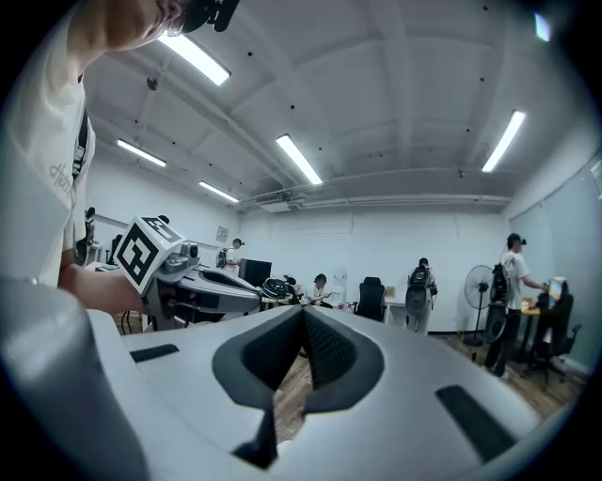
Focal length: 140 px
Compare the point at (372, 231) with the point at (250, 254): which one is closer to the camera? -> The point at (372, 231)
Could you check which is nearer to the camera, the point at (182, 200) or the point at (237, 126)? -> The point at (237, 126)
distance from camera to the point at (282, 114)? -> About 1.98 m
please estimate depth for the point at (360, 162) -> About 2.96 m
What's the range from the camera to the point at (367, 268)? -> About 2.94 m
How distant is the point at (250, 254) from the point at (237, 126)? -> About 3.83 m
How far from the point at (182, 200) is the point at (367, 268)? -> About 5.65 m
